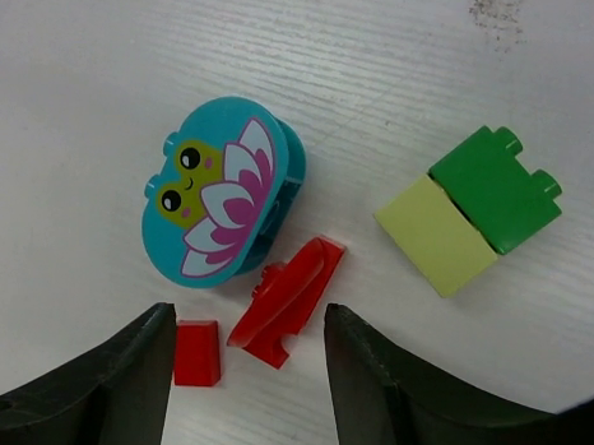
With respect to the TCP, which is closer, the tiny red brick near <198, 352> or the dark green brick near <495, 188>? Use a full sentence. From the fingertips, the nearer of the tiny red brick near <198, 352> and the dark green brick near <495, 188> is the tiny red brick.
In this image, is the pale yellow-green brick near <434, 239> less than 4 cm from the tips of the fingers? No.
